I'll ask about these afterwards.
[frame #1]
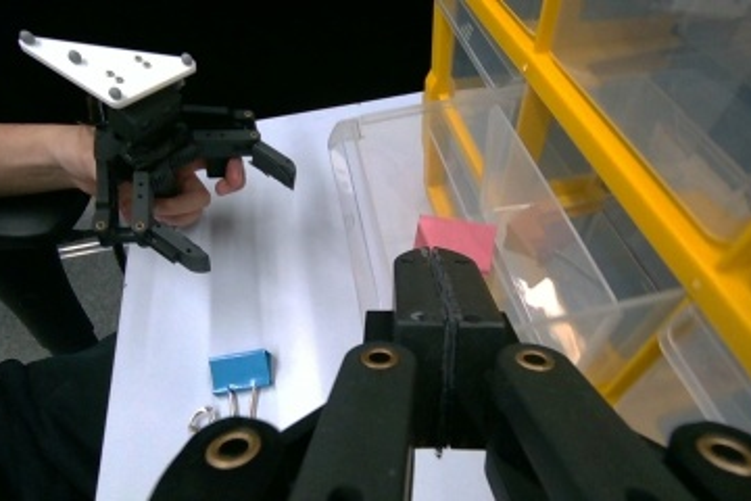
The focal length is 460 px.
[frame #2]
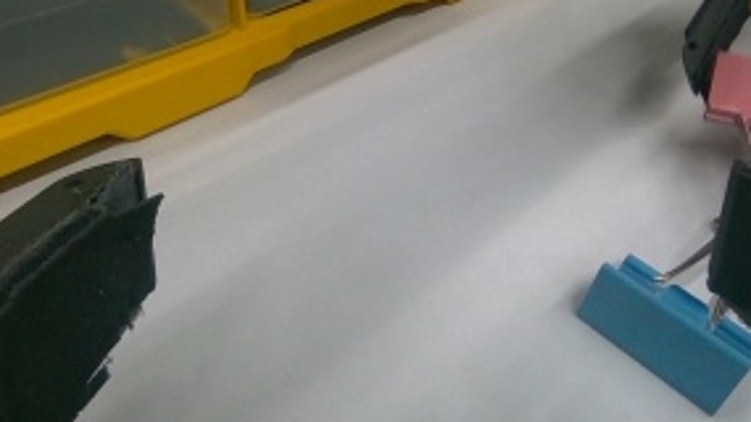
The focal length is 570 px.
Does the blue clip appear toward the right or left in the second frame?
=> Right
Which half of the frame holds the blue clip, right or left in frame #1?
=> Left
